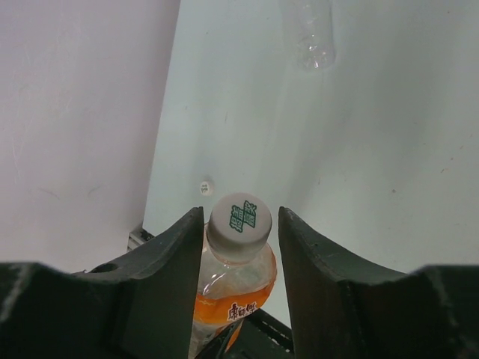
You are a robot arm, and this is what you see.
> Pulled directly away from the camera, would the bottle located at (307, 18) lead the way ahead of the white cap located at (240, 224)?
yes
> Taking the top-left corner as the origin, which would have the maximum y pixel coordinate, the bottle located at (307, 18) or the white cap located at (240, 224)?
the white cap
